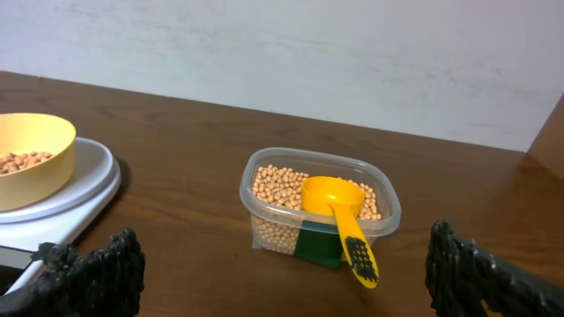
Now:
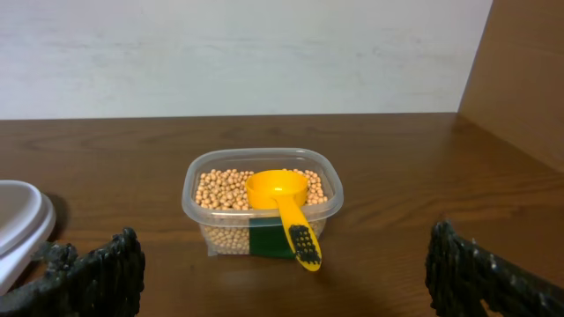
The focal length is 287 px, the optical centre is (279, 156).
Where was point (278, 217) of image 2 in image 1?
[333, 225]
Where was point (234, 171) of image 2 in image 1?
[290, 170]
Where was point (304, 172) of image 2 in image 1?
[359, 184]
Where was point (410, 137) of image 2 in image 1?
[470, 170]
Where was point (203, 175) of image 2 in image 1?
[260, 168]
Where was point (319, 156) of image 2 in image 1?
[379, 172]
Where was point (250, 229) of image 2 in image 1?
[301, 231]
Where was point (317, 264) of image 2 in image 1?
[374, 282]
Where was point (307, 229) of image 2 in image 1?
[363, 243]
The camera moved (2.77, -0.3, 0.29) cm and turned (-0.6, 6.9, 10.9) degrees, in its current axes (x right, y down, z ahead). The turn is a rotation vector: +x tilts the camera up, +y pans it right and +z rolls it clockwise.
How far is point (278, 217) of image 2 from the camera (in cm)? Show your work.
In image 1: (333, 225)
Lens distortion: small
Without the rotation = (333, 225) rotated by (0.6, -6.9, -10.9) degrees = (309, 213)
Parallax in x = 309 - 278 = 31 px
Pixels from centre = 309 - 279 = 30 px
Depth = (focal length * move right - pixels from centre * move ahead) / parallax = (287 * 2.77 - 30 * 0.29) / 31 = (794.99 - 8.7) / 31 = 786.29 / 31 = 25.4 cm
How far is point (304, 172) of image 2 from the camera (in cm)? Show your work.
In image 1: (359, 184)
Lens distortion: small
Without the rotation = (359, 184) rotated by (0.6, -6.9, -10.9) degrees = (326, 168)
Parallax in x = 326 - 304 = 22 px
Pixels from centre = 326 - 279 = 47 px
Depth = (focal length * move right - pixels from centre * move ahead) / parallax = (287 * 2.77 - 47 * 0.29) / 22 = (794.99 - 13.63) / 22 = 781.36 / 22 = 35.5 cm
